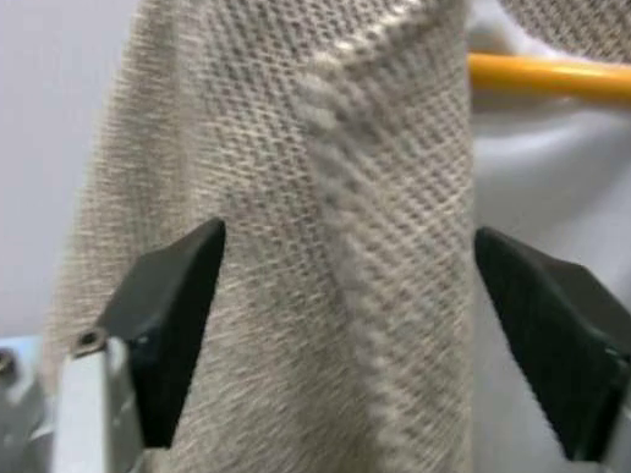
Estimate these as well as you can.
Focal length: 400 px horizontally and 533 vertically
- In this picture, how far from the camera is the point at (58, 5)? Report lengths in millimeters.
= 504
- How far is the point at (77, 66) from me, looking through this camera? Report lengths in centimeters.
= 52.0
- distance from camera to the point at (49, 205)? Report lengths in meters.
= 0.509
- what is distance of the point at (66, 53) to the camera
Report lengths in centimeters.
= 51.2
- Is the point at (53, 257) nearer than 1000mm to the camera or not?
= Yep
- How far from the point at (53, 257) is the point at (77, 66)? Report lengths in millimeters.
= 191
